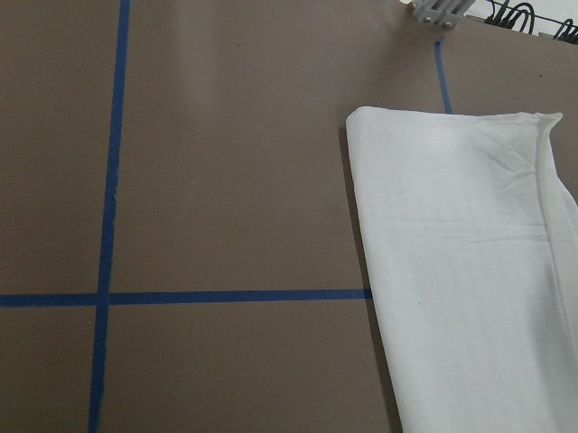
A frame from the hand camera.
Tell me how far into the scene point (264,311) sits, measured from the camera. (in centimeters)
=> approx. 38.9 cm
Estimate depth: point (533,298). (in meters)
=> approx. 0.484 m
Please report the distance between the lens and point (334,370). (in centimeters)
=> approx. 39.2 cm
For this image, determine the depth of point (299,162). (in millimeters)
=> approx. 451 mm
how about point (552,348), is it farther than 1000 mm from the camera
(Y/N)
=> N
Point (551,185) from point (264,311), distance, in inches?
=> approx. 17.1 in
